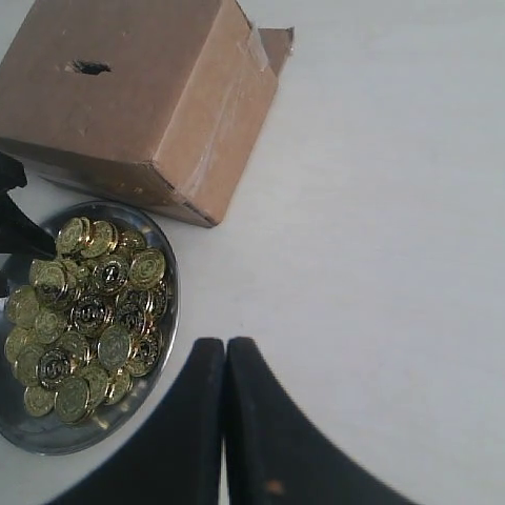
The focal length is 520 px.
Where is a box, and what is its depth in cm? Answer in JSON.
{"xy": [138, 100], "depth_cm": 34.8}
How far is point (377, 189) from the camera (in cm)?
37.1
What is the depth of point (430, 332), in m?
0.322
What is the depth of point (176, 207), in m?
0.393
